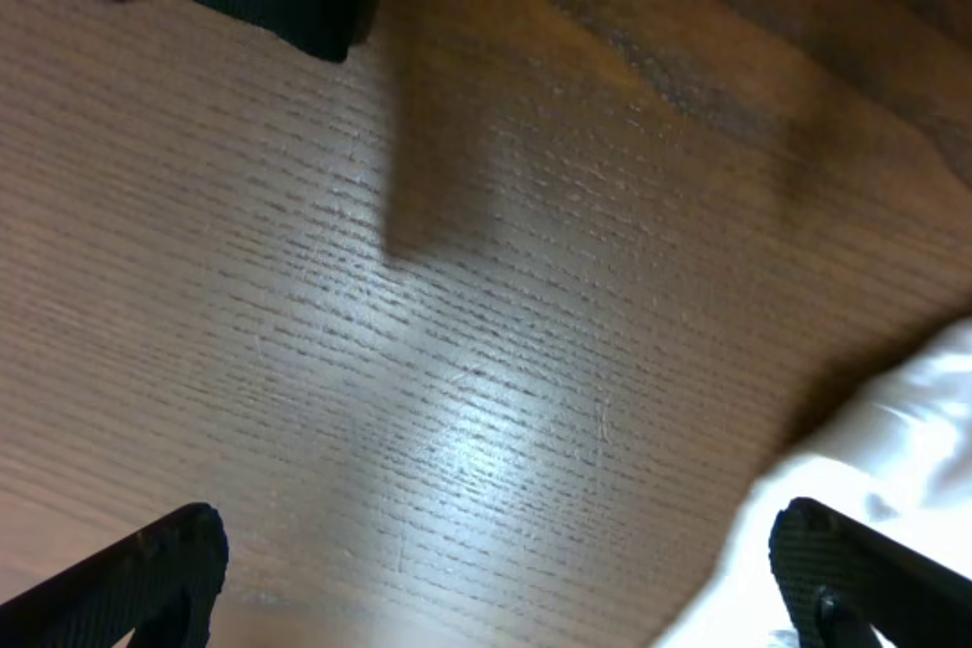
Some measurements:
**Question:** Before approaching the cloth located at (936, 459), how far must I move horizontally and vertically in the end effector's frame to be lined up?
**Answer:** 117 mm to the right; 28 mm down.

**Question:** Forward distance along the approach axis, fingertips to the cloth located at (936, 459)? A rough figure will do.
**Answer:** 52 mm.

